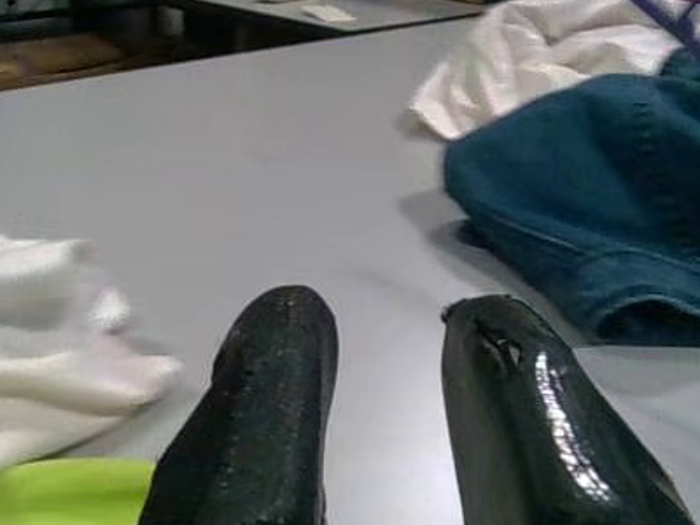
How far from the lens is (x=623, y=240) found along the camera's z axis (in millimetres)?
351

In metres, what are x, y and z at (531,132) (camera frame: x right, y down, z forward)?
(0.097, -0.069, 0.383)

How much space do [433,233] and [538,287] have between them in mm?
77

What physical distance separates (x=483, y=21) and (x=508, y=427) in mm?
560

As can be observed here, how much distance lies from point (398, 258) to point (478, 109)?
0.693ft

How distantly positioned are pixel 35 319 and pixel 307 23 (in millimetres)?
743

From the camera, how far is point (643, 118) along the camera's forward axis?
1.167ft

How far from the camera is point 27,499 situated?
194 millimetres

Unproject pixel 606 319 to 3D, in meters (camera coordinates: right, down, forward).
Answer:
(0.113, 0.026, 0.314)

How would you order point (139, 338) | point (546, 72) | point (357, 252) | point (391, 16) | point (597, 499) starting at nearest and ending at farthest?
point (597, 499) < point (139, 338) < point (357, 252) < point (546, 72) < point (391, 16)

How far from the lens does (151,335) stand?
0.294m

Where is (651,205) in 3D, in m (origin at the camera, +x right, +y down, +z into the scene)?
(0.148, -0.027, 0.350)

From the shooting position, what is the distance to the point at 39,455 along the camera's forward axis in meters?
0.219

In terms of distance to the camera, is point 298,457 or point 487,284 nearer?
point 298,457

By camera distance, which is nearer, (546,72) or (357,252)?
(357,252)

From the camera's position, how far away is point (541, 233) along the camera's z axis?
34.0 centimetres

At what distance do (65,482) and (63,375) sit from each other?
0.044m

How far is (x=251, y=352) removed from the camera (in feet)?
0.256

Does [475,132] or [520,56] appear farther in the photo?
[520,56]

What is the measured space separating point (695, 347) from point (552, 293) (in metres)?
0.066

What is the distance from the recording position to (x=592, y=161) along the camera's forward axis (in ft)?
1.201

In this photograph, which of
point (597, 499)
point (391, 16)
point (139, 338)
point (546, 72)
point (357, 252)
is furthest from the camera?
point (391, 16)

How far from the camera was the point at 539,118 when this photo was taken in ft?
1.264
